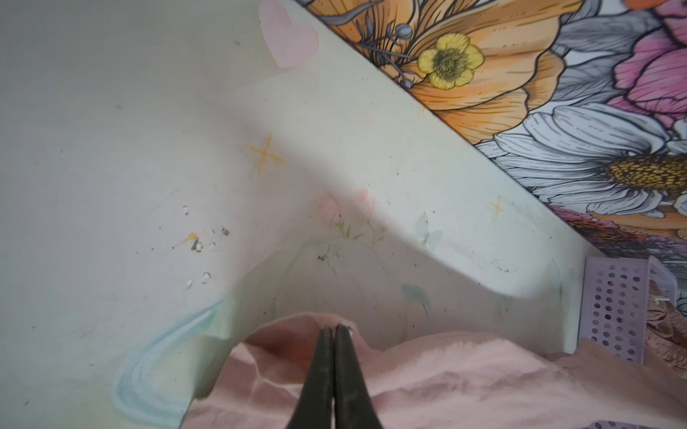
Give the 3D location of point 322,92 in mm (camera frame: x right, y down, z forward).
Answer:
(-11, -94, 213)

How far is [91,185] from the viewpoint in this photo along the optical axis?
14.1 centimetres

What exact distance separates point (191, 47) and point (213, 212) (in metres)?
0.11

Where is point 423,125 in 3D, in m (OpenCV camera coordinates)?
(0.100, -0.086, 0.273)

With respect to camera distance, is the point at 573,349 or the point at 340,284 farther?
the point at 573,349

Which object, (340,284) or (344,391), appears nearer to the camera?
(344,391)

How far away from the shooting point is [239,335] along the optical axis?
179 mm

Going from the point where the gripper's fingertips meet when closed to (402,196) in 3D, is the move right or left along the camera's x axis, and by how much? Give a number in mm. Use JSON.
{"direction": "right", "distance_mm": 72}

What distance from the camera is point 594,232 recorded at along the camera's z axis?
505 mm

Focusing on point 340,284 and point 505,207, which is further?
point 505,207

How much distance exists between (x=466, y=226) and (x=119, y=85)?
0.35 meters

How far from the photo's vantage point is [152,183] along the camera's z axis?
155 mm

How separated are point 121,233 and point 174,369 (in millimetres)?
90

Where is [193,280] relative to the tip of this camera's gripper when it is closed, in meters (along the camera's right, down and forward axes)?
(-0.096, -0.004, 0.071)

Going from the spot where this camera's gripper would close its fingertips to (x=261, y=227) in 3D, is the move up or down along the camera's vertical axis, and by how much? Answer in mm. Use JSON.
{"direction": "up", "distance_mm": 36}

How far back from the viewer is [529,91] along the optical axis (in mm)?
232

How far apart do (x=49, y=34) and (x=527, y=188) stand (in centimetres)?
56.8

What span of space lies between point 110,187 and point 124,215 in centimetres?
1.7

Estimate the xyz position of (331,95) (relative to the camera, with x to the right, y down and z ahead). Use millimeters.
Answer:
(-3, -94, 217)

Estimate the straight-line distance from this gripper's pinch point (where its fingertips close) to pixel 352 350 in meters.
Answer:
0.02

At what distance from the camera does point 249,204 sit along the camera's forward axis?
7.21 inches

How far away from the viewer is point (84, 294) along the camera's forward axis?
139 mm

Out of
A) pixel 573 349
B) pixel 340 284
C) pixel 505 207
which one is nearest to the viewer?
pixel 340 284

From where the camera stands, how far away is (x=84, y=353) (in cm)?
13.9

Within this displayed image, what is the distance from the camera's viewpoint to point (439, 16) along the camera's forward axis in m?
0.20

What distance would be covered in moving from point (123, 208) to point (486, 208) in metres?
0.38

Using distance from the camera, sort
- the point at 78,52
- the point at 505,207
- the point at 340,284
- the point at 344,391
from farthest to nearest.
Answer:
the point at 505,207, the point at 340,284, the point at 78,52, the point at 344,391
